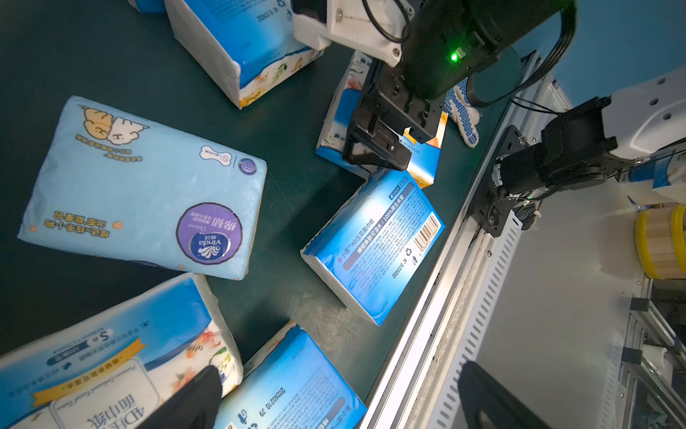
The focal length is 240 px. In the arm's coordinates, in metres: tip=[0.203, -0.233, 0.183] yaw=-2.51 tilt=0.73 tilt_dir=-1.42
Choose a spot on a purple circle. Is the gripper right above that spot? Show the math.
Purple circle: at (208, 228)
Where the gripper would land: (277, 303)
Gap right in the picture ≈ -0.063 m
Gap up in the picture ≈ 0.062 m
Picture right, in the arm's axes = (cos(yaw), sin(yaw)) = (cos(-2.51), sin(-2.51)) = (-0.807, -0.590)
Picture up, in the arm's axes = (-sin(yaw), cos(yaw)) = (0.590, -0.807)
Move = gap right × picture right + gap up × picture up = -0.063 × (-0.807, -0.590) + 0.062 × (0.590, -0.807) = (0.087, -0.013) m
Target = tip + move = (0.203, -0.233) + (0.087, -0.013) = (0.290, -0.246) m
Length of the move = √(0.087² + (-0.013)²) = 0.088 m
Lined up (within 0.02 m)? 0.088 ≥ 0.02, so no
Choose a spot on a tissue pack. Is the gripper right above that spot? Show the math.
Tissue pack: at (96, 374)
Where the gripper would land: (277, 303)
Gap right in the picture ≈ -0.115 m
Gap up in the picture ≈ -0.024 m
Picture right, in the arm's axes = (cos(yaw), sin(yaw)) = (cos(-2.51), sin(-2.51)) = (-0.807, -0.590)
Picture up, in the arm's axes = (-sin(yaw), cos(yaw)) = (0.590, -0.807)
Move = gap right × picture right + gap up × picture up = -0.115 × (-0.807, -0.590) + (-0.024) × (0.590, -0.807) = (0.079, 0.087) m
Target = tip + move = (0.203, -0.233) + (0.079, 0.087) = (0.282, -0.146) m
Length of the move = √(0.079² + 0.087²) = 0.118 m
Lined up (within 0.02 m)? 0.118 ≥ 0.02, so no
